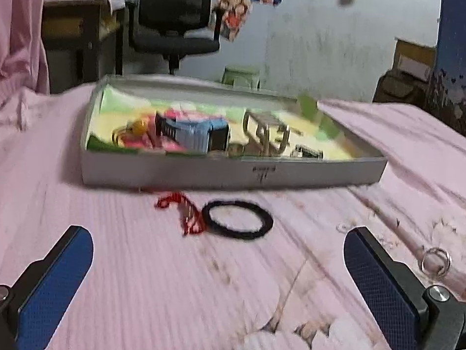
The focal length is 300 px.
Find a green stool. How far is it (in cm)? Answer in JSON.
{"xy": [236, 76], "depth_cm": 197.6}
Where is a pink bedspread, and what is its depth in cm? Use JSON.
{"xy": [205, 336], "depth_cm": 12.6}
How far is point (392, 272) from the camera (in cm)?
7.3
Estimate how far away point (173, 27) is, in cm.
185.6
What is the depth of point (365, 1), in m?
2.174
